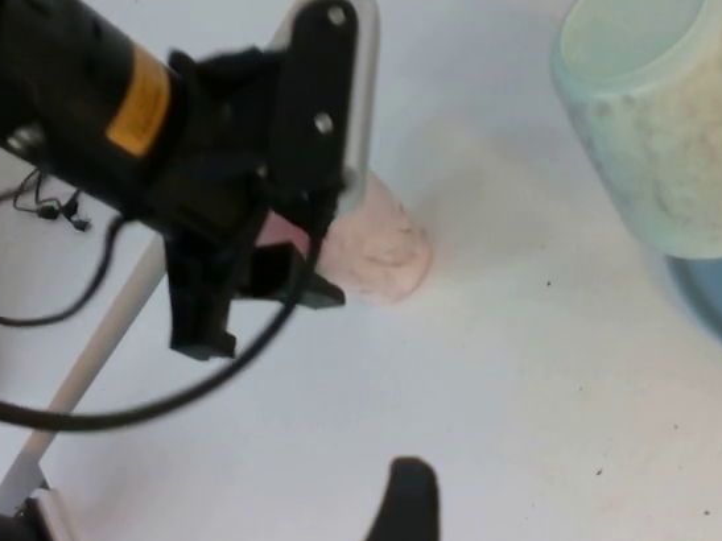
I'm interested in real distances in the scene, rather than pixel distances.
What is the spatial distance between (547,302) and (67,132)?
0.245 meters

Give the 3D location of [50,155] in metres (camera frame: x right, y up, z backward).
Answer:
(-0.104, 0.039, -0.268)

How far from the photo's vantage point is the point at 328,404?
0.465 m

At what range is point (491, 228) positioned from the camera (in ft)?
1.478

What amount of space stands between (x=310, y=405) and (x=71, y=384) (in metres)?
0.303

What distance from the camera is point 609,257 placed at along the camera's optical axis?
1.294 ft

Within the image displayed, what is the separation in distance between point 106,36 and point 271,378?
0.925 feet

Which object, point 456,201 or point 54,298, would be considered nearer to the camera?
point 456,201

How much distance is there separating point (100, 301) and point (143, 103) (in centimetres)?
45.7

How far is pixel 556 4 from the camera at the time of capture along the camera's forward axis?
19.86 inches

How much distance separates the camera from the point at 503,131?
482mm

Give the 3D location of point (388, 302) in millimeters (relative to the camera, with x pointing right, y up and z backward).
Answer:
(17, -19, -470)

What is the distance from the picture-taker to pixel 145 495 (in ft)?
1.754

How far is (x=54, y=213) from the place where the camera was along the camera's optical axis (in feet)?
2.792

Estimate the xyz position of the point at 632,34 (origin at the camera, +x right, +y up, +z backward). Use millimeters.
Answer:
(84, 73, -251)

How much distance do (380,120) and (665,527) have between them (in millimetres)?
340

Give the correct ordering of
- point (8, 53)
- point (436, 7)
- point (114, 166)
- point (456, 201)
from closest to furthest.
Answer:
point (8, 53)
point (114, 166)
point (456, 201)
point (436, 7)

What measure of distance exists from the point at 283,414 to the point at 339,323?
0.218 feet

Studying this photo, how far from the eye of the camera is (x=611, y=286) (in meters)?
0.385

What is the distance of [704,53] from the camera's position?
0.235 meters

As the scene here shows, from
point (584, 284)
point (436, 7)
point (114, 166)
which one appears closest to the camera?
point (114, 166)

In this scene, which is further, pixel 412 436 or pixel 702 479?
pixel 412 436

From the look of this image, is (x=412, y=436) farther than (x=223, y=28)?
No
